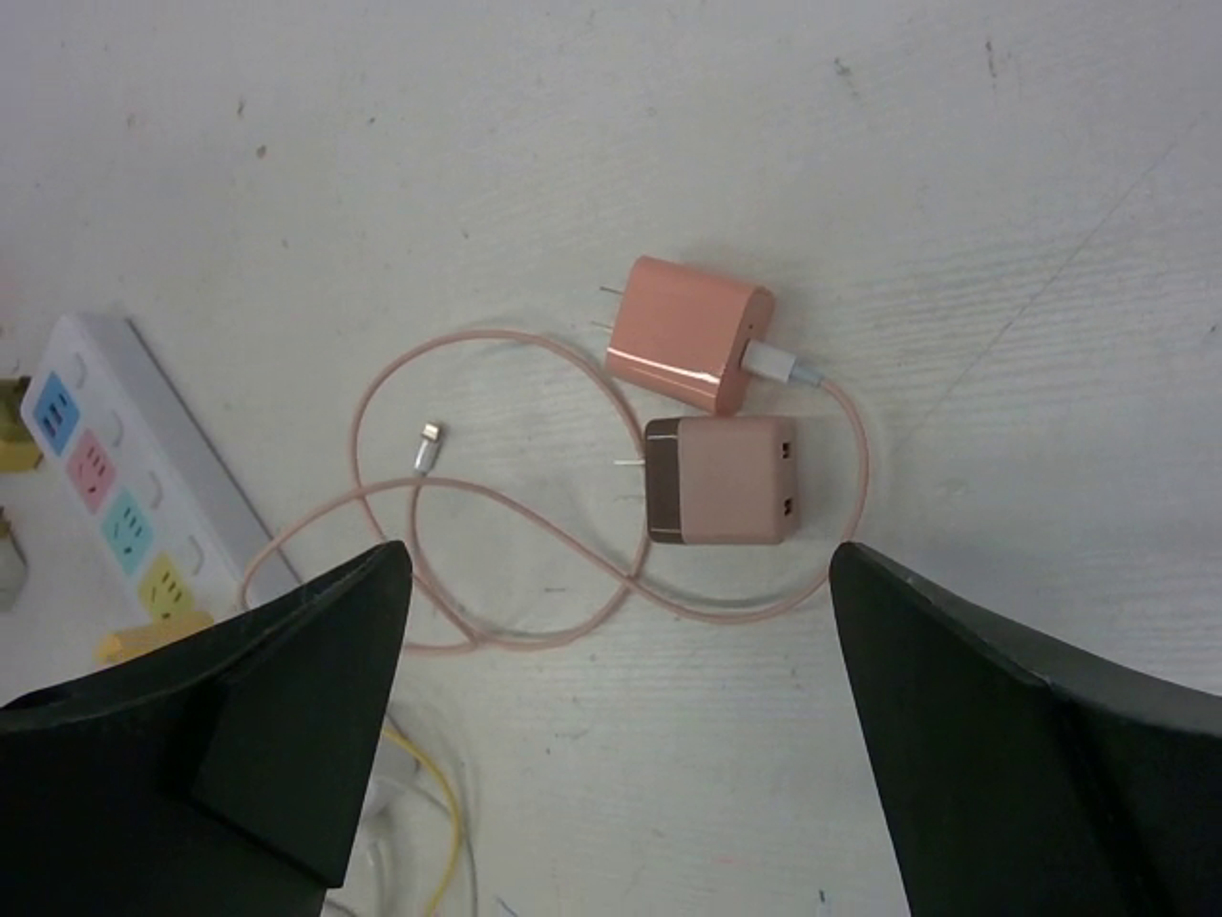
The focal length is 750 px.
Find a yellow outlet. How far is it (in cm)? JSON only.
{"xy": [163, 591], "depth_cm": 36.2}
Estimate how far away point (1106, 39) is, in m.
0.202
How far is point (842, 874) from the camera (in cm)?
24.9
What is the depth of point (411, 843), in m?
0.338
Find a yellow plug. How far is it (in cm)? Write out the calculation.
Location: (20, 449)
Edge pixels: (21, 379), (21, 470)
Size in pixels = 470 - 379 = 91 px
True size: about 5.6 cm
Depth = focal length * true size / size in pixels = 750 * 5.6 / 91 = 46.2 cm
